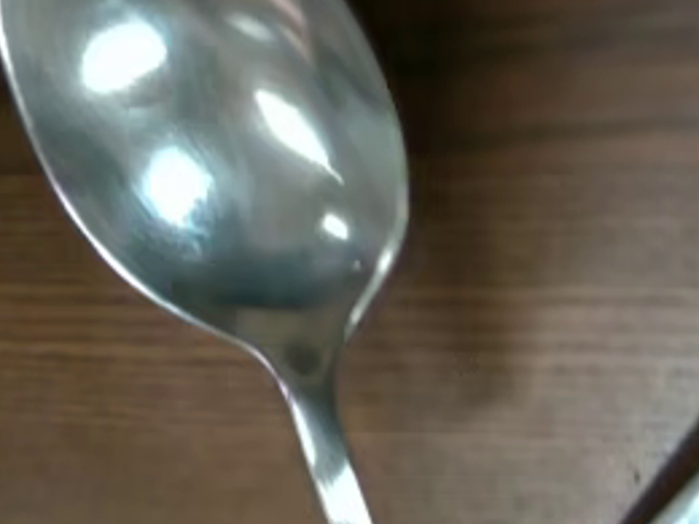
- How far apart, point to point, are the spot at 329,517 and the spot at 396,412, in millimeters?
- It's about 20 millimeters.
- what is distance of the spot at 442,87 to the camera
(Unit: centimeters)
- Approximately 11 centimeters.
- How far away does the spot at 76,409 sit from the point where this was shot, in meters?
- It's roughly 0.13 meters from the lens.
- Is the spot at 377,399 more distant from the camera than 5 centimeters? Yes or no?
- Yes
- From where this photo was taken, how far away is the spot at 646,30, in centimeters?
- Somewhere near 10 centimeters.
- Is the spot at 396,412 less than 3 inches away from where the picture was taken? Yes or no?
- No
